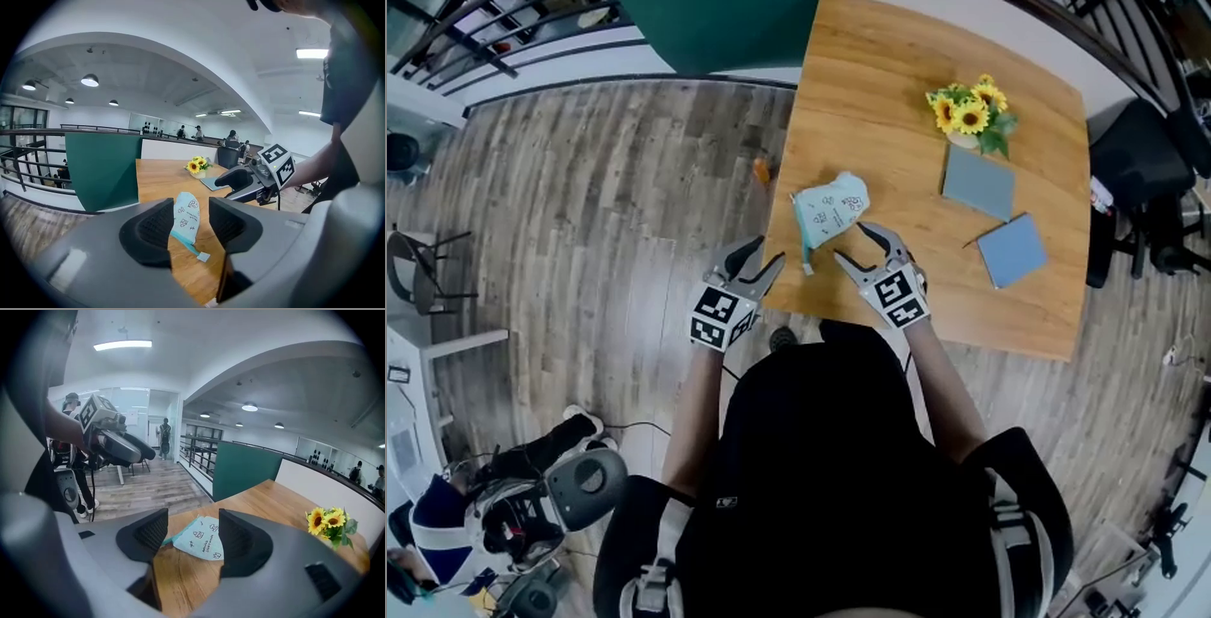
1. How much farther away does the point at (250, 126) sit than the pouch at (186, 217)? Tell me briefly.
Looks like 14ft.
2. Which has the larger distance to the camera, the point at (159, 100) or the point at (198, 153)? Tell me briefly.
The point at (159, 100).
3. For this image, determine the depth of the point at (221, 154). Tell me briefly.
Maybe 5ft.
4. The point at (155, 100) is how far from the camera? Tell me briefly.
Looks like 16ft.
5. how far between the pouch at (186, 217) and the point at (198, 153)
Tell me briefly.
Around 3ft, point to point.
6. Tell me the distance from the camera to the point at (161, 161). Tell me briefly.
I'd say 3ft.
7. Judge whether the point at (149, 140) lies more than 1.3ft away from the camera. True or false?
true
